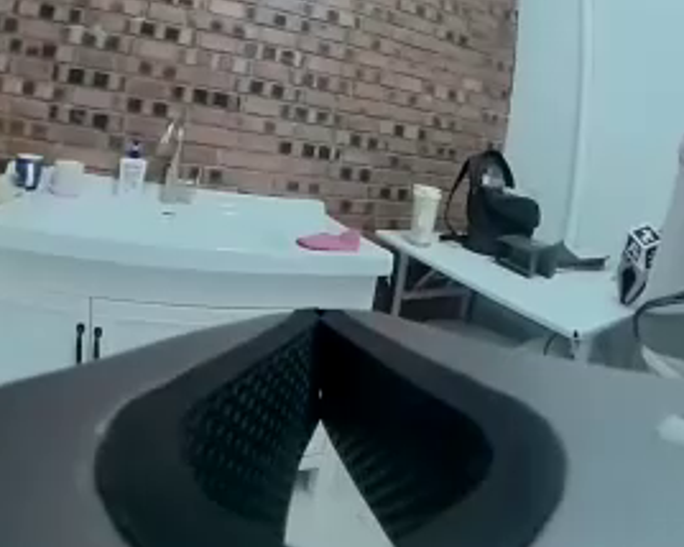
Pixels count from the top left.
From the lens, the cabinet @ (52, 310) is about 70.5 centimeters away.
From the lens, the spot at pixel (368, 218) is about 147.3 centimeters away.
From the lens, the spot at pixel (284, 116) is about 119.1 centimeters away.
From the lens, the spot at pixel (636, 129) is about 112.1 centimeters away.
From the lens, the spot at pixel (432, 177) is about 153.5 centimeters away.
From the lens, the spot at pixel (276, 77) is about 113.1 centimeters away.
